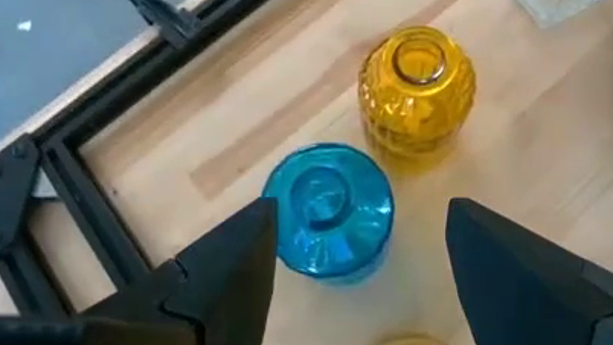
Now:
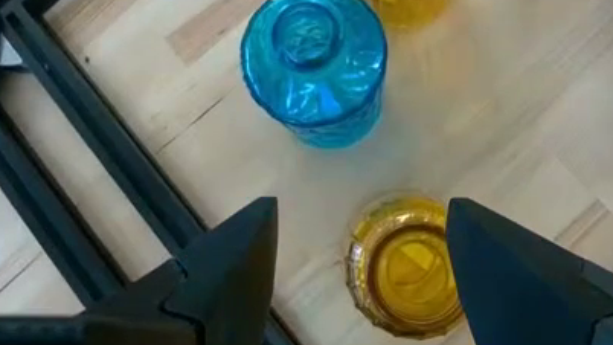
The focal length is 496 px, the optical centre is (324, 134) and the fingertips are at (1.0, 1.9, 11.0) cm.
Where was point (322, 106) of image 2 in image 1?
[336, 256]
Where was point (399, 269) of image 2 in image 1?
out of view
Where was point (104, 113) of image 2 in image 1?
[125, 242]
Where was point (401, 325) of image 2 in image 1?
out of view
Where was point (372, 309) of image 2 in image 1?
out of view
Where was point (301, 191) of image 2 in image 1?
[311, 330]
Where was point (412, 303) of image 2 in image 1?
out of view
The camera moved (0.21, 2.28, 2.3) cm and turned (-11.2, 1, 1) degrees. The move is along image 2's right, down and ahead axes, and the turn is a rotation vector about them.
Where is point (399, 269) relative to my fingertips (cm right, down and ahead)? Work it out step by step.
In image 1: out of view, so can't triangulate
Estimated depth ≈ 18.0 cm
Right of the camera = (x − centre x) × depth / focal length = (399 − 324) × 18.0 / 496 = 2.7 cm
Down from the camera = (y − centre y) × depth / focal length = (269 − 134) × 18.0 / 496 = 4.9 cm
Offset = (right, down, depth) − fingertips = (2.7, 4.9, 18.0) − (1.0, 1.9, 11.0) = (1.7, 3.0, 7.0) cm
Would the fingertips close on that exact spot? no
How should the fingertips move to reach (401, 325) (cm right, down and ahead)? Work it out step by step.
In image 1: out of view, so can't triangulate
Estimated depth ≈ 18.1 cm
Right of the camera = (x − centre x) × depth / focal length = (401 − 324) × 18.1 / 496 = 2.8 cm
Down from the camera = (y − centre y) × depth / focal length = (325 − 134) × 18.1 / 496 = 7.0 cm
Offset = (right, down, depth) − fingertips = (2.8, 7.0, 18.1) − (1.0, 1.9, 11.0) = (1.8, 5.1, 7.1) cm
Would the fingertips close on that exact spot? no
